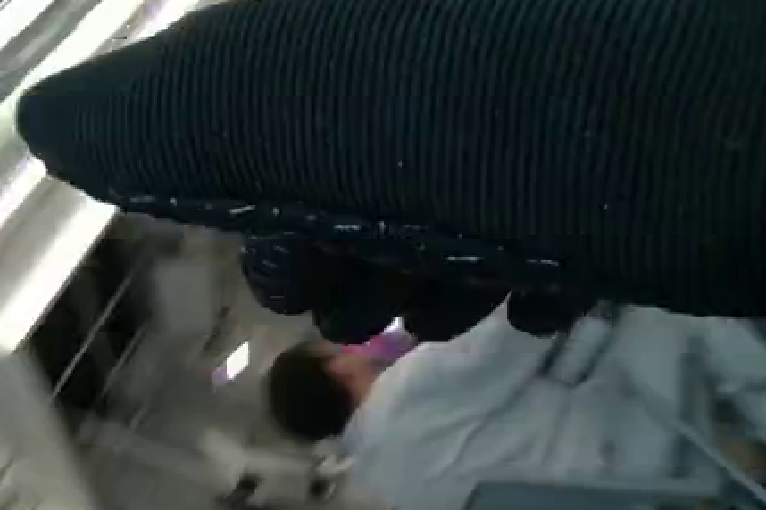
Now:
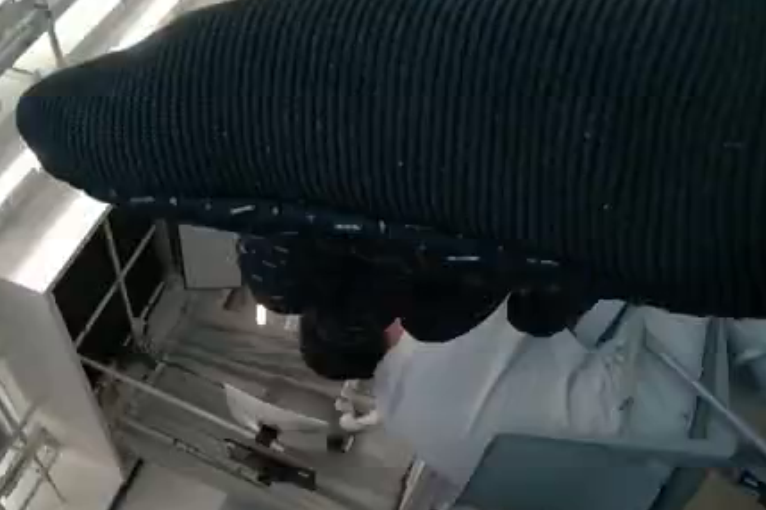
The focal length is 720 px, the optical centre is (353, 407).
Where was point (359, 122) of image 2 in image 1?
moved
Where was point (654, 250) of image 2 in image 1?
on the gripper
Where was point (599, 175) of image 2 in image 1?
on the gripper
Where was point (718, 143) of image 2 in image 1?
on the gripper
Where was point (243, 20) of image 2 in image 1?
on the gripper
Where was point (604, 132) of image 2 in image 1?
on the gripper
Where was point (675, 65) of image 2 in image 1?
on the gripper
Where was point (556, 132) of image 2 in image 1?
on the gripper
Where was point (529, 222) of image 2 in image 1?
on the gripper
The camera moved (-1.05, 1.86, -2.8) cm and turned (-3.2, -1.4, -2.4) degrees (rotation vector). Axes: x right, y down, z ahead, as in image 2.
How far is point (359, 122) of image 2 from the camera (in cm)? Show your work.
In image 1: it moved, so can't triangulate
Depth by eye ≈ 7.3 cm
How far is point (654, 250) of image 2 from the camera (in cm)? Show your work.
In image 1: it moves with the camera, so can't triangulate
Depth by eye ≈ 6.9 cm
